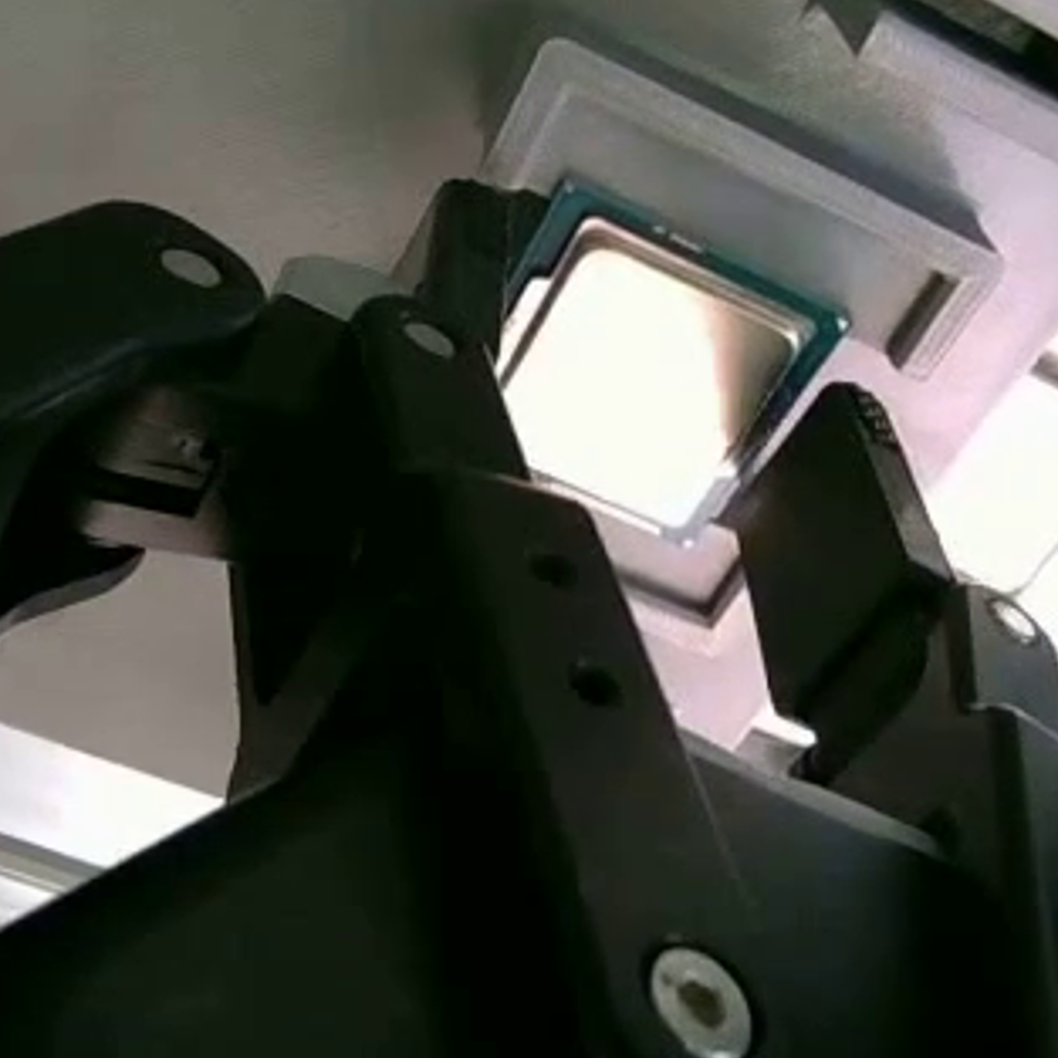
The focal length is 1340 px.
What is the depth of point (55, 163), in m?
0.158
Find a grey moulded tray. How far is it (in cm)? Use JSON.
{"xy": [900, 258], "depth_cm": 15.1}
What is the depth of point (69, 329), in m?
0.095
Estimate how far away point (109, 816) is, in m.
0.224
